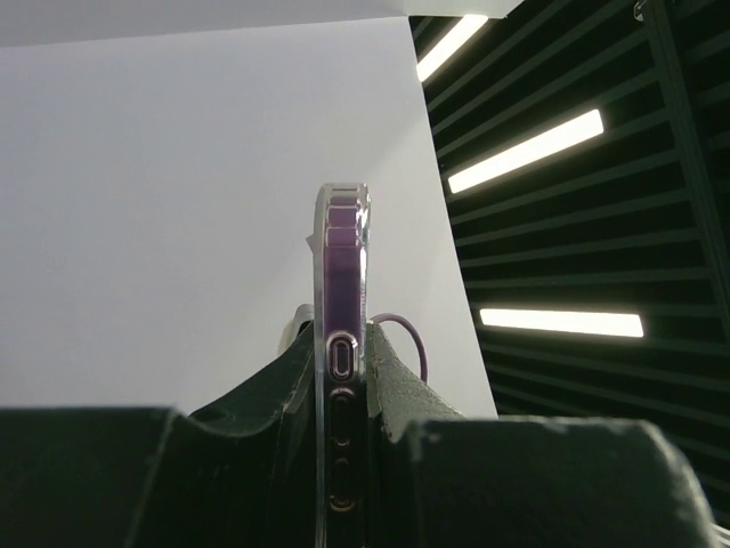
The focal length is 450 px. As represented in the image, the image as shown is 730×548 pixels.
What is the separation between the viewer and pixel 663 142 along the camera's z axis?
1830 millimetres

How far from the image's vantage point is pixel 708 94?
1672mm

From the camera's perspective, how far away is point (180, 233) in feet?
2.629

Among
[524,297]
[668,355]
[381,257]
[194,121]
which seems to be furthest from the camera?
[524,297]

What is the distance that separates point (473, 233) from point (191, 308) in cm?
258.6

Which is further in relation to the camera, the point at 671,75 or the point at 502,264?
the point at 502,264

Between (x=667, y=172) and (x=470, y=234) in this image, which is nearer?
(x=667, y=172)

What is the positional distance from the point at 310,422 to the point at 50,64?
0.899 metres

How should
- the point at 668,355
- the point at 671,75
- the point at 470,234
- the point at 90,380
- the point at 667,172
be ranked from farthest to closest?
1. the point at 470,234
2. the point at 668,355
3. the point at 667,172
4. the point at 671,75
5. the point at 90,380

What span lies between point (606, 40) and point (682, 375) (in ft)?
5.120

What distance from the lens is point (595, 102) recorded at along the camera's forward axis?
2.040 metres

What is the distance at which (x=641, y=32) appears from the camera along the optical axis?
5.772ft

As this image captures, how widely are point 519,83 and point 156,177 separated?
7.073ft

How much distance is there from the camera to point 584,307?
8.129 feet

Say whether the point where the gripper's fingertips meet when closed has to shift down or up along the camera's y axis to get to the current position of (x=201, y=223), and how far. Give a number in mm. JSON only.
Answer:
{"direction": "up", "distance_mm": 119}

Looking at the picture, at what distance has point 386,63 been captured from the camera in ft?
3.213

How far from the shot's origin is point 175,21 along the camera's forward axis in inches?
30.38

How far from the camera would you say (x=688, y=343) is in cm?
202.4

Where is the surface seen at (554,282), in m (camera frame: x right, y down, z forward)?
(1.113, 0.020, 2.586)

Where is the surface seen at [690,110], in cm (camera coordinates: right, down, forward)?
(125.4, -64.5, 169.4)

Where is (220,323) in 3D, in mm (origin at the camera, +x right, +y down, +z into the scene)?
(-261, 82, 823)

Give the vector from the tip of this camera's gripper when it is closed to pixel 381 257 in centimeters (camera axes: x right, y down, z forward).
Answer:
(4.6, -6.4, 81.9)

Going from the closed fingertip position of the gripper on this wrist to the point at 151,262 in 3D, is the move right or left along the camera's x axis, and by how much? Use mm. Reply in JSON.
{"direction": "left", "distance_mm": 364}

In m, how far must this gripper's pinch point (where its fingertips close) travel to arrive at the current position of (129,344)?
0.729

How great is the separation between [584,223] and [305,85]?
1.881 metres

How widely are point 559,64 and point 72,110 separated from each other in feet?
7.043

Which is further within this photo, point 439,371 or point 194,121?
point 439,371
